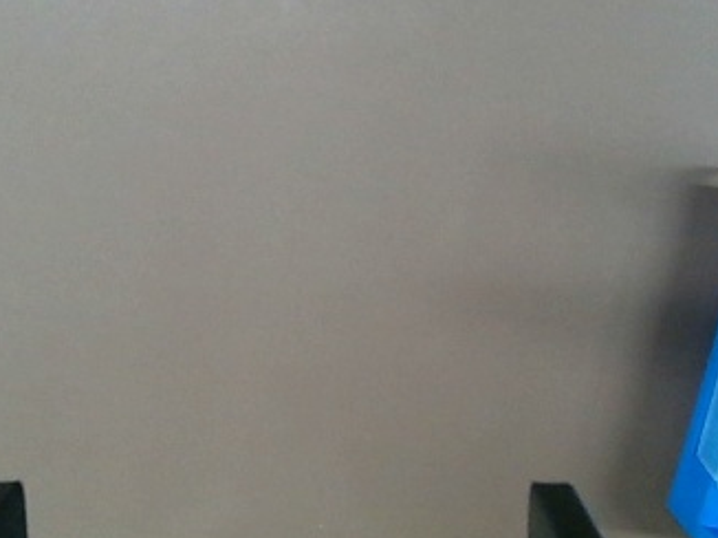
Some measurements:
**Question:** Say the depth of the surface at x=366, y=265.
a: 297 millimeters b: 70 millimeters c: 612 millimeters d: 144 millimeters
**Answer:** c: 612 millimeters

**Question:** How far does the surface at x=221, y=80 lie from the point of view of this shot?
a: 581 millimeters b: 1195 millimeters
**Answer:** a: 581 millimeters

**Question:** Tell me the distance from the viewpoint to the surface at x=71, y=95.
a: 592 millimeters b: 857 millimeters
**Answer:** a: 592 millimeters

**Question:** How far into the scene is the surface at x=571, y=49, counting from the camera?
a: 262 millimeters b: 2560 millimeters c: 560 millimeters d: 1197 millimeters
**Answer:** c: 560 millimeters

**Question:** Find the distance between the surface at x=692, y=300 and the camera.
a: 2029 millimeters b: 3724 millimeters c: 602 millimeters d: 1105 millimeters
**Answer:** c: 602 millimeters

